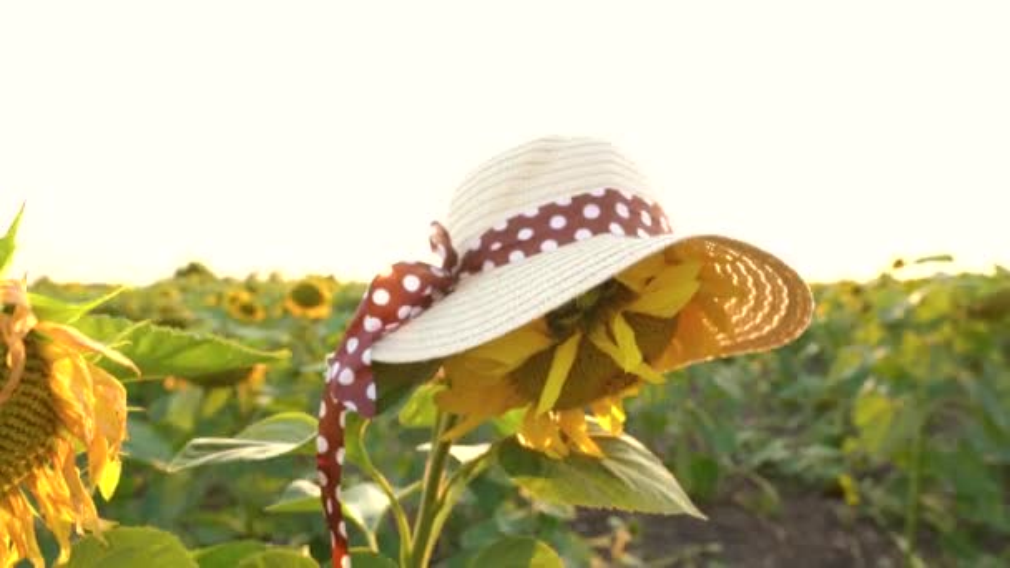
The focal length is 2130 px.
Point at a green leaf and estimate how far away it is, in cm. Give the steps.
Location: (175, 349)
Edge pixels: (73, 326), (284, 357)
Size in pixels = sqrt((284 - 73)^2 + (357 - 326)^2) = 213 px
Real size ≈ 15.6 cm
Distance from the camera = focal length * real size / size in pixels = 2130 * 15.6 / 213 = 156.0 cm
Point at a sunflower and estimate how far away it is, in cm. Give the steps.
Location: (588, 356)
Edge pixels: (449, 432), (731, 286)
Size in pixels = sqrt((731 - 449)^2 + (432 - 286)^2) = 318 px
Real size ≈ 25.5 cm
Distance from the camera = focal length * real size / size in pixels = 2130 * 25.5 / 318 = 170.8 cm
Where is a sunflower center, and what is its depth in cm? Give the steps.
Location: (588, 356)
Edge pixels: (522, 394), (675, 316)
Size in pixels = sqrt((675 - 522)^2 + (394 - 316)^2) = 172 px
Real size ≈ 13.9 cm
Distance from the camera = focal length * real size / size in pixels = 2130 * 13.9 / 172 = 172.1 cm
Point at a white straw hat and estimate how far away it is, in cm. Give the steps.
Location: (578, 258)
Edge pixels: (455, 244), (804, 284)
Size in pixels = sqrt((804 - 455)^2 + (284 - 244)^2) = 351 px
Real size ≈ 29.2 cm
Distance from the camera = focal length * real size / size in pixels = 2130 * 29.2 / 351 = 177.2 cm
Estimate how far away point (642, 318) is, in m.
1.727
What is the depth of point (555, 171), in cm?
179.1
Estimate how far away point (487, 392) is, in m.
1.698
